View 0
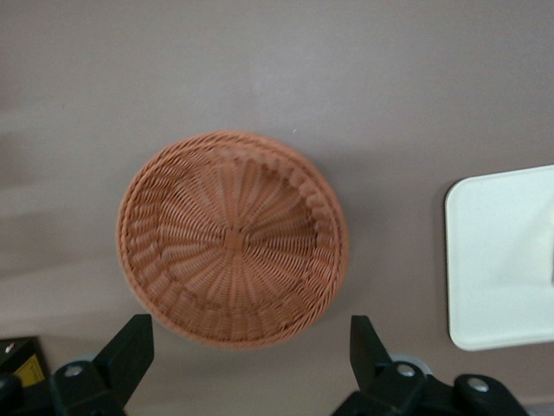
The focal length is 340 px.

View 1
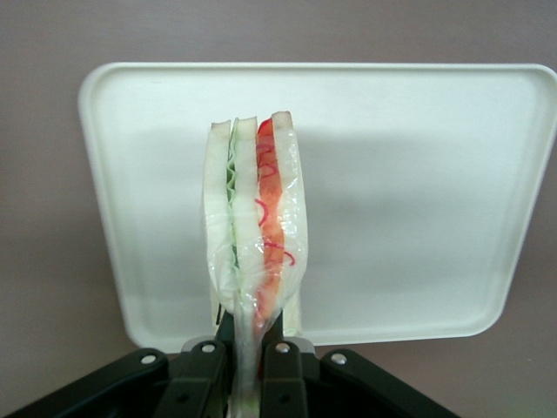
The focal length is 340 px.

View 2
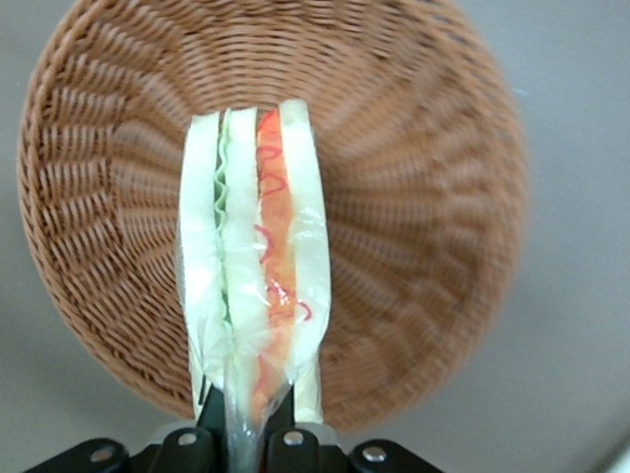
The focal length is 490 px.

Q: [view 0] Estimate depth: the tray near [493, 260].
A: 18.6 inches
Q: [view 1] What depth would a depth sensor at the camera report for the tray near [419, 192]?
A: 11.9 inches
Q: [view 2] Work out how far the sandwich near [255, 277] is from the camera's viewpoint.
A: 5.6 inches
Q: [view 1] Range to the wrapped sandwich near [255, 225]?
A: 5.6 inches
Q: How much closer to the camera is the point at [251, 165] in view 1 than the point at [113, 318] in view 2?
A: 6.4 inches
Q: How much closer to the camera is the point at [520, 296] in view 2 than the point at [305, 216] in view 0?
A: 5.3 inches
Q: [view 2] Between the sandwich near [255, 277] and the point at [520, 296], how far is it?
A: 9.0 inches
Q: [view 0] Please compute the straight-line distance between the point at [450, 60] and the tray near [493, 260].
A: 11.0 inches
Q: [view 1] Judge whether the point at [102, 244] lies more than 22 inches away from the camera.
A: no
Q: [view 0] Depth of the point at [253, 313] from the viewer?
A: 19.1 inches
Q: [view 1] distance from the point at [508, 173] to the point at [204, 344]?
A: 12.1 inches
